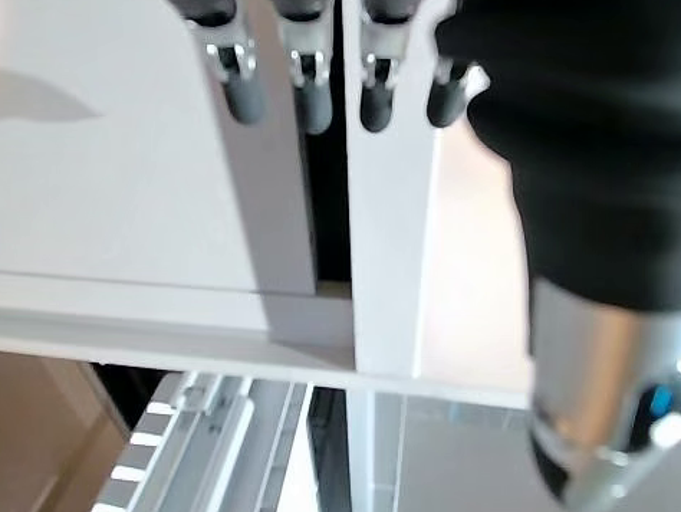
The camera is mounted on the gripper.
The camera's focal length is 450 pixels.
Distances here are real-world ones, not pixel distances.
point-to-point distance point (293, 462)–point (572, 499) = 42.2 centimetres
line length point (155, 104) to point (109, 64) = 3.0 centimetres
point (155, 104) depth from viewpoint = 27.4 centimetres
depth at point (589, 377) = 7.2 centimetres
point (572, 499) distance from viewpoint = 8.7 centimetres
depth of point (109, 64) = 25.9 centimetres
point (91, 332) observed depth = 42.5 centimetres
